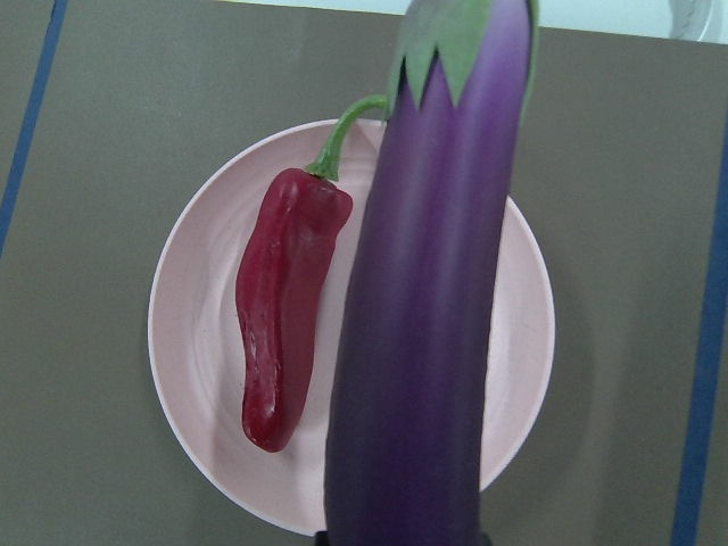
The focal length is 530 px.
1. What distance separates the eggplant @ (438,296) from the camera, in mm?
123
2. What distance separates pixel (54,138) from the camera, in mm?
334
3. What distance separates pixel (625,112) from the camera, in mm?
267
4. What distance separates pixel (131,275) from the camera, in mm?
311
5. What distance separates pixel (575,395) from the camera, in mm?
254
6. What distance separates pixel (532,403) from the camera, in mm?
235
